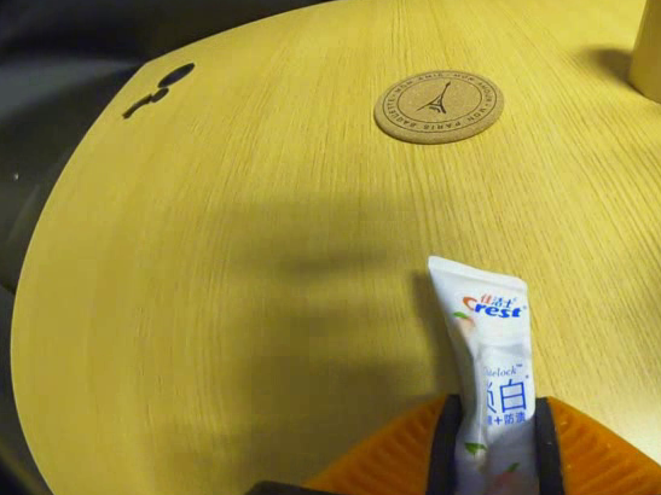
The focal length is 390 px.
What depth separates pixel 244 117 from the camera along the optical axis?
0.319m

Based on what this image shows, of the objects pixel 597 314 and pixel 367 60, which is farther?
pixel 367 60

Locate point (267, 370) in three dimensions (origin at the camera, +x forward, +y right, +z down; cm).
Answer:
(18.7, -3.6, 6.7)

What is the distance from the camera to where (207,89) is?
38.0 centimetres

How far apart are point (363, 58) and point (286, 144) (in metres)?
0.130

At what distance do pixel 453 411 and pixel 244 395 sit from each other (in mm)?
110

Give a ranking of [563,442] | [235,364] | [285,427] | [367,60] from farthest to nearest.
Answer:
[367,60] > [235,364] > [285,427] > [563,442]

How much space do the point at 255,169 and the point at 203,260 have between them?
8.0cm

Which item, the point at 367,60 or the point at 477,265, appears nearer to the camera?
the point at 477,265

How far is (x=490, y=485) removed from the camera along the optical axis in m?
0.096

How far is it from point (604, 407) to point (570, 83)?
0.863ft

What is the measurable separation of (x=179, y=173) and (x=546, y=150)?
281 millimetres

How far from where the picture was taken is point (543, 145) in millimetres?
205

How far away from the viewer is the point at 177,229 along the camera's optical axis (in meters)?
0.267

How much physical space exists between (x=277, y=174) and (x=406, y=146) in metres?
0.090

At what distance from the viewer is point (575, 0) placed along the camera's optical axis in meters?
0.316

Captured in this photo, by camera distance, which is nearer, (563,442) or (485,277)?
(563,442)

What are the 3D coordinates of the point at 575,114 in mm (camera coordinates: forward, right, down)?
(212, 160, -108)

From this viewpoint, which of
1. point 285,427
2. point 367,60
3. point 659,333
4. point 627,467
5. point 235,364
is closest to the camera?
point 627,467

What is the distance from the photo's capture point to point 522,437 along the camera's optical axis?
0.104 meters

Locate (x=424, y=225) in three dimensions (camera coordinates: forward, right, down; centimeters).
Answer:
(20.0, 5.0, -1.3)

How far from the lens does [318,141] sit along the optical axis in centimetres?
26.8

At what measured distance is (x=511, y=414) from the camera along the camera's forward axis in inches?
4.31
